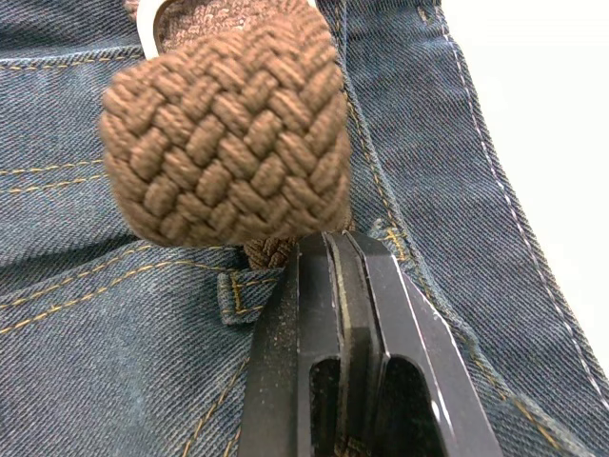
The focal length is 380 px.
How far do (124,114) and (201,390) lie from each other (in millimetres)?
58

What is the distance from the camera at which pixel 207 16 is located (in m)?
0.09

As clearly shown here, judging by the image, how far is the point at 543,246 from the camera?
105 mm

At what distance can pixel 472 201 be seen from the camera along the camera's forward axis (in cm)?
10.0

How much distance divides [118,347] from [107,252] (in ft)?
0.08

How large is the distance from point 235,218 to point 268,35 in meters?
0.03

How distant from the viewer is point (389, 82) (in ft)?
0.35

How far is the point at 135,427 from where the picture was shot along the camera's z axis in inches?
3.20

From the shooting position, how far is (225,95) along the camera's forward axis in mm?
61

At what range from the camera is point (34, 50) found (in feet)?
0.36

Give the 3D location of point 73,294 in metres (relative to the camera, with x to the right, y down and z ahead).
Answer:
(-0.059, 0.018, 0.097)

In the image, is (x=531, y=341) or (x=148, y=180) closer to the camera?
(x=148, y=180)

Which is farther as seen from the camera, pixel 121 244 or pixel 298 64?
pixel 121 244

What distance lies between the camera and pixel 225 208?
0.209 ft

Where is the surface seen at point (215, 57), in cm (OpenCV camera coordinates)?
(-1.5, -2.8, 6.3)

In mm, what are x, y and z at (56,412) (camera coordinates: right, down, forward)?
(-57, 43, 86)

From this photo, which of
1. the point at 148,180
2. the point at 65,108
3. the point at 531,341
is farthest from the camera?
the point at 65,108

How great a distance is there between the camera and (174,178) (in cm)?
6.2

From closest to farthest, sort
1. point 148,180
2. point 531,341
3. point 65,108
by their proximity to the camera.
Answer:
point 148,180, point 531,341, point 65,108

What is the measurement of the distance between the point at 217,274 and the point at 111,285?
29 millimetres

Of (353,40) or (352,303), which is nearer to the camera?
(352,303)

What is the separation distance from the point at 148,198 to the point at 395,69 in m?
0.08

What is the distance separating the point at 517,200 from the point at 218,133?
0.08 m
